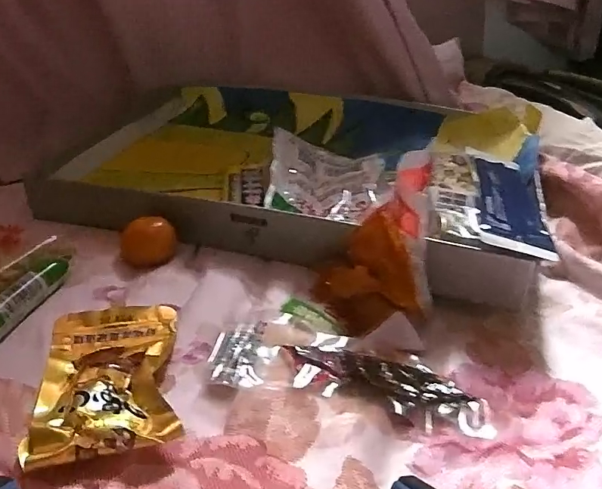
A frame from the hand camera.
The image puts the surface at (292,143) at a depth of 43.7 centimetres.
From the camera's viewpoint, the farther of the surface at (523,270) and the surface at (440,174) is the surface at (440,174).
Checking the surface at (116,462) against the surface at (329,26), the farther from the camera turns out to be the surface at (329,26).
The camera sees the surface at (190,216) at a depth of 34.0 centimetres.
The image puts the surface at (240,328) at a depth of 27.5 centimetres.
